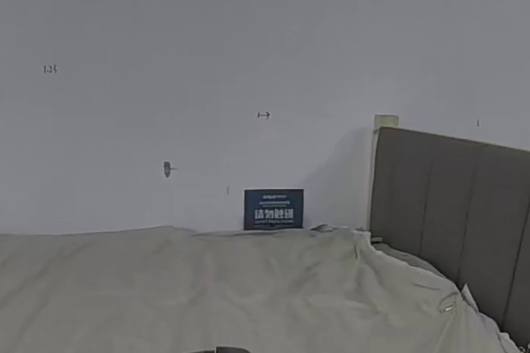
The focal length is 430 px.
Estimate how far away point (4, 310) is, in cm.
67.9
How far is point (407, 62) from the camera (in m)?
1.241
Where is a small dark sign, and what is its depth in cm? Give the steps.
Location: (266, 207)
Endpoints: (244, 209), (302, 209)
Size in the image = 302 − 244 = 58 px
Real size ≈ 17.4 cm
Distance from the camera = focal length × real size ÷ size in the image = 430 × 17.4 ÷ 58 = 129.0 cm
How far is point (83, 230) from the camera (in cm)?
122.5
